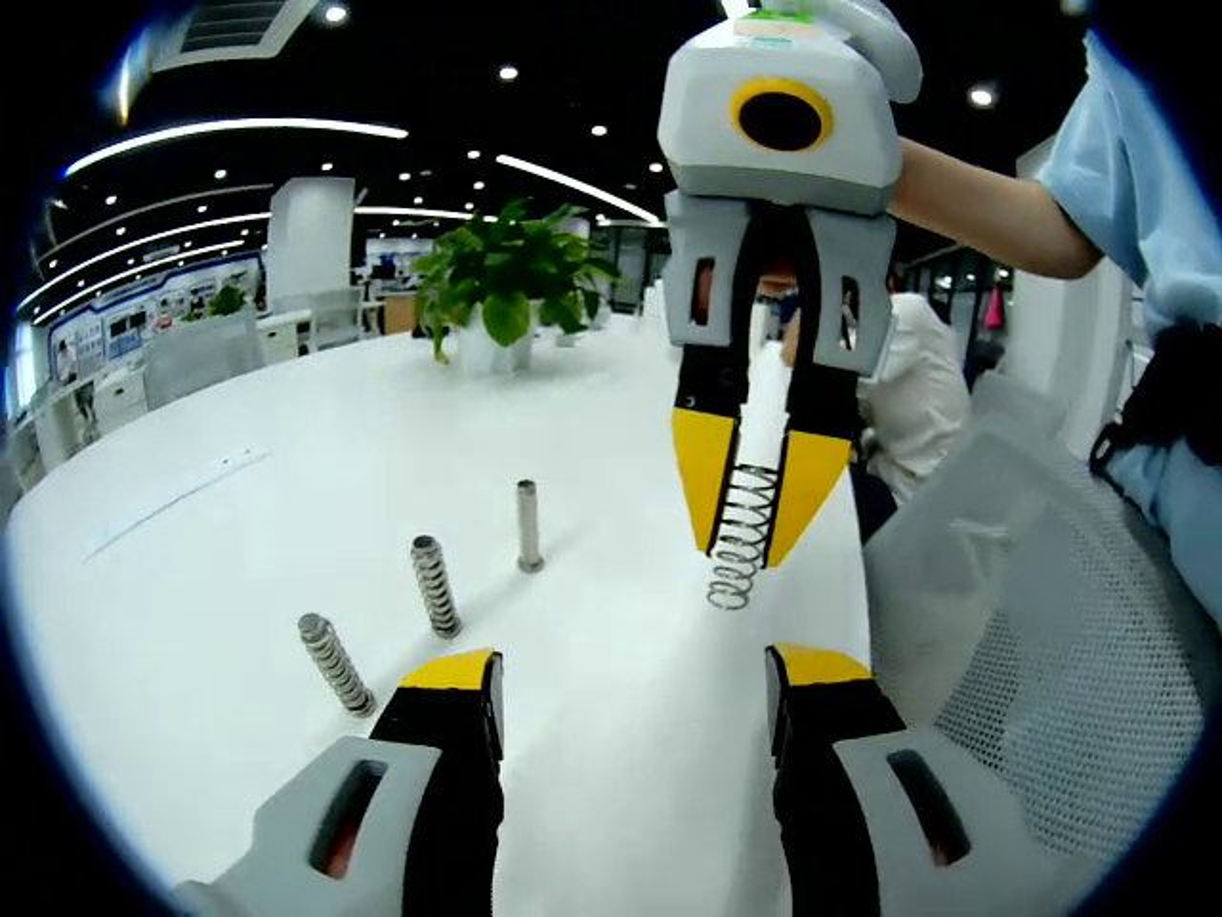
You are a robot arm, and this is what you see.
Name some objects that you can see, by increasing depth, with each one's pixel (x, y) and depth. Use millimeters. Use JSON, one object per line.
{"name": "metal pin", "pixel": [531, 560], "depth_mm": 244}
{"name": "green potted plant", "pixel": [489, 281], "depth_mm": 544}
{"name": "gray mesh chair", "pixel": [335, 314], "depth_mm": 2151}

